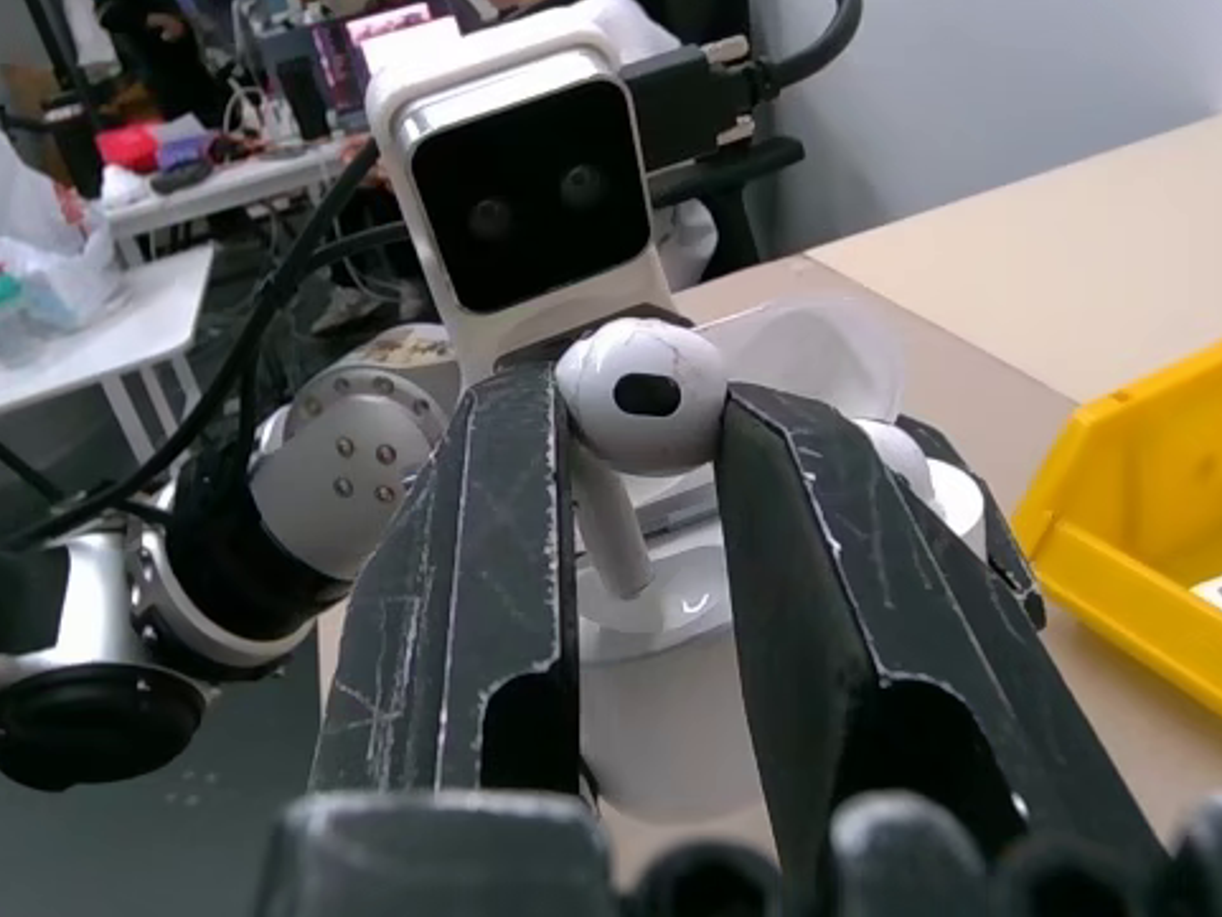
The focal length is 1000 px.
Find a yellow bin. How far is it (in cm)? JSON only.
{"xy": [1141, 511], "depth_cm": 36.8}
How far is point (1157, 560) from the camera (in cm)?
37.5
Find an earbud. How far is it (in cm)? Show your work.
Location: (644, 379)
Edges: (642, 321), (642, 473)
Size in the image = 473 − 321 = 152 px
True size ≈ 1.5 cm
Depth = focal length × true size / size in the image = 1000 × 1.5 / 152 = 9.9 cm
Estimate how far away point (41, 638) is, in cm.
28.6
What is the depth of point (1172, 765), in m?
0.30
